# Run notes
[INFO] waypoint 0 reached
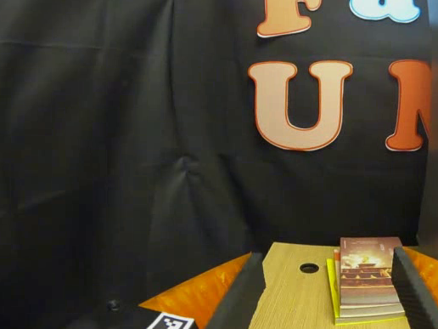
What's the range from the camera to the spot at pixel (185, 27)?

The camera is 31.7 in from the spot at pixel (185, 27).

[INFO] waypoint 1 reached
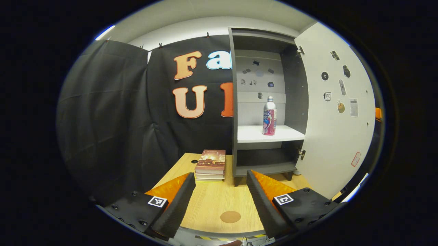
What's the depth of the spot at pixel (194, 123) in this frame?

36.5 in, roughly.

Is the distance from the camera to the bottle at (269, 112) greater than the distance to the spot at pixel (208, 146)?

no

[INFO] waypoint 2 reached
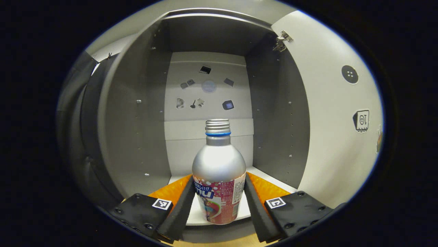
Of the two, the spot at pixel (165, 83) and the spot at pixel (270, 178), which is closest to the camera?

The spot at pixel (270, 178), by the look of it.

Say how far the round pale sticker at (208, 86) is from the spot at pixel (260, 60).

About 9.8 in apart.

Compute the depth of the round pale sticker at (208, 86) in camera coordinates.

Estimated at 16.4 in.

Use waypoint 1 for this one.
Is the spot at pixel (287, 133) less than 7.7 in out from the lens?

no

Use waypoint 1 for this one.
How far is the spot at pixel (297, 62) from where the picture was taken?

The spot at pixel (297, 62) sits about 15.0 in away.

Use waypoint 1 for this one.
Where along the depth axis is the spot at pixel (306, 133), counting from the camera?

That's 15.2 in.

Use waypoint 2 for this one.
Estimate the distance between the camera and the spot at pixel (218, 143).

4.3 in, roughly.

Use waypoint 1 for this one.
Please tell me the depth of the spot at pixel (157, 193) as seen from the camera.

About 3.0 in from the camera.

